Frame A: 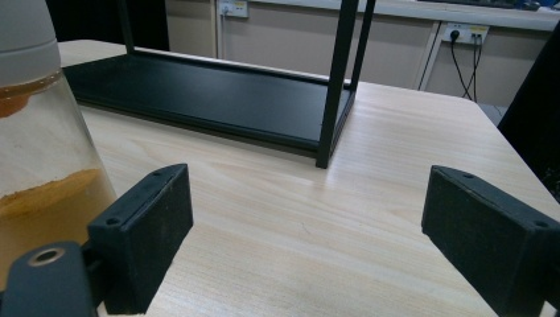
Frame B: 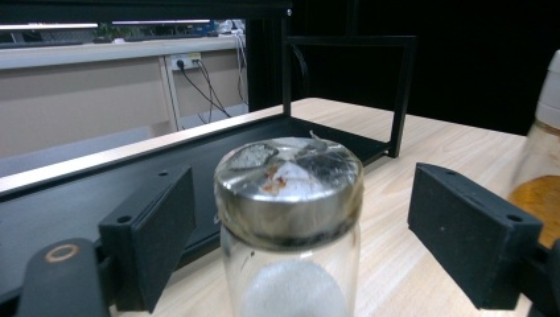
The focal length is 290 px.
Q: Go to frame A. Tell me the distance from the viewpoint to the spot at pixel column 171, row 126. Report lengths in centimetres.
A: 33.6 centimeters
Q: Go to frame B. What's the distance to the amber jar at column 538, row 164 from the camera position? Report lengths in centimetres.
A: 20.8 centimeters
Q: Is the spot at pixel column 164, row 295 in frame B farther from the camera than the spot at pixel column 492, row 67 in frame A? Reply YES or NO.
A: NO
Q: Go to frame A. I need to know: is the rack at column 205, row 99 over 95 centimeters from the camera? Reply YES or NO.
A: NO
